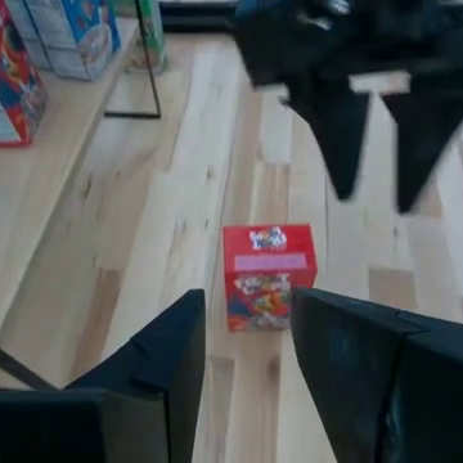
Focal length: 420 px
Teleop here, how wide is the red cereal box so I can set the jaws? ~71 millimeters
